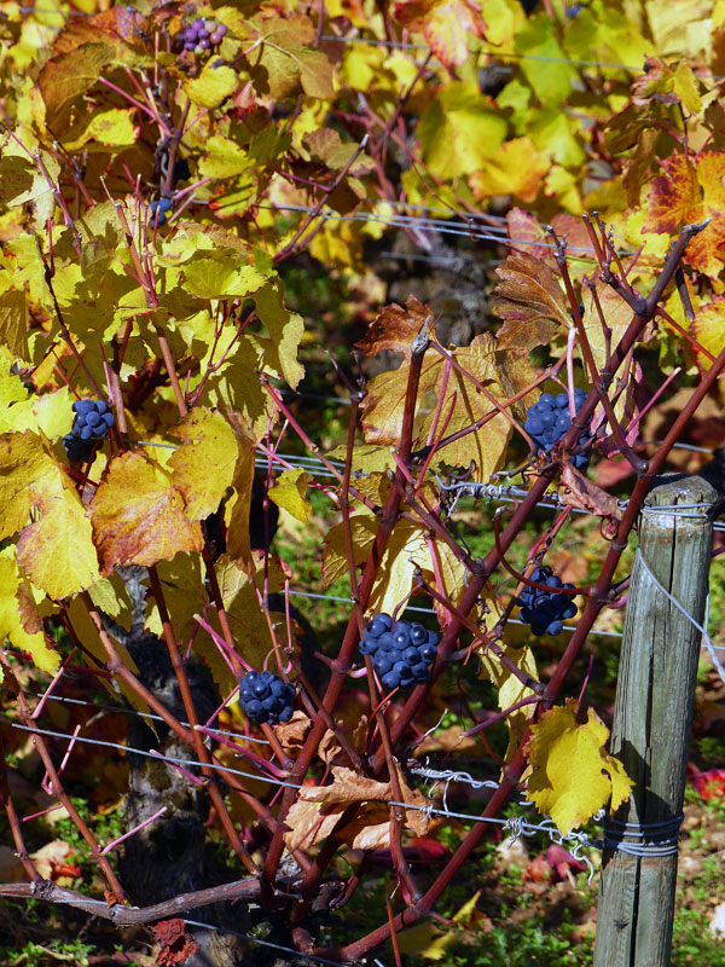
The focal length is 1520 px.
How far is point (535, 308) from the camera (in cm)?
126.2
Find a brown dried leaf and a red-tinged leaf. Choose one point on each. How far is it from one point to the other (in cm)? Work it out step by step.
Brown dried leaf: pixel (344, 795), depth ≈ 127.1 cm
Red-tinged leaf: pixel (140, 515), depth ≈ 126.8 cm
Offset in the image plane ≈ 29.0 cm
Depth offset = 127.1 - 126.8 = 0.3 cm
Total distance = √(offset in the image plane² + depth offset²) = √(29.0² + 0.3²) = 29.0 cm
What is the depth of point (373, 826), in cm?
138.3
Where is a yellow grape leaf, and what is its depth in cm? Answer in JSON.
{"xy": [239, 499], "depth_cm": 131.3}
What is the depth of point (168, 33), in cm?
169.4
